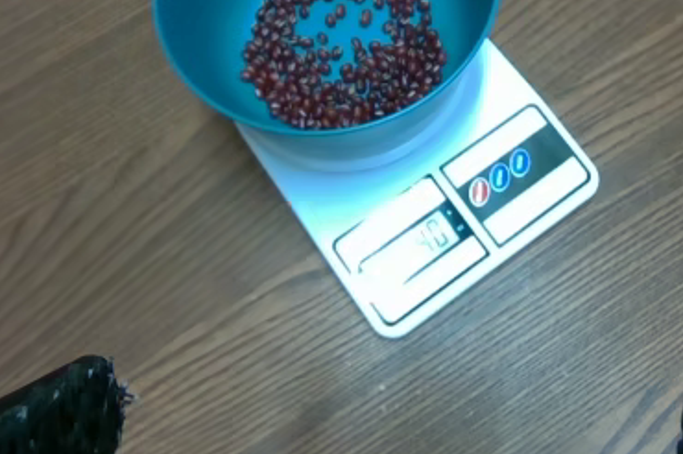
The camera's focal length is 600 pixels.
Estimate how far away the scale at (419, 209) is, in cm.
34.2
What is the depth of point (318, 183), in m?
0.335
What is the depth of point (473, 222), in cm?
33.1
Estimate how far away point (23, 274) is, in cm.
35.4
